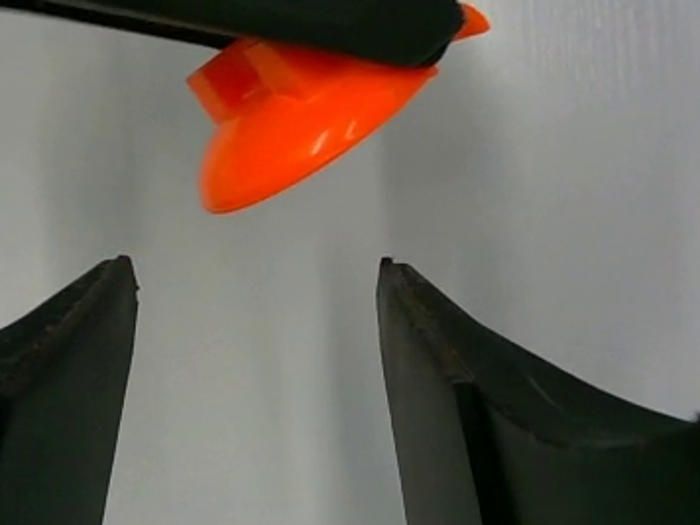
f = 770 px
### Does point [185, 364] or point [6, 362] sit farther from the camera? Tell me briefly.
I think point [185, 364].

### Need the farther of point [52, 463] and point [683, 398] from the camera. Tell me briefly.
Point [683, 398].

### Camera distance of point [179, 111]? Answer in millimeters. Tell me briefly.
Around 303mm.

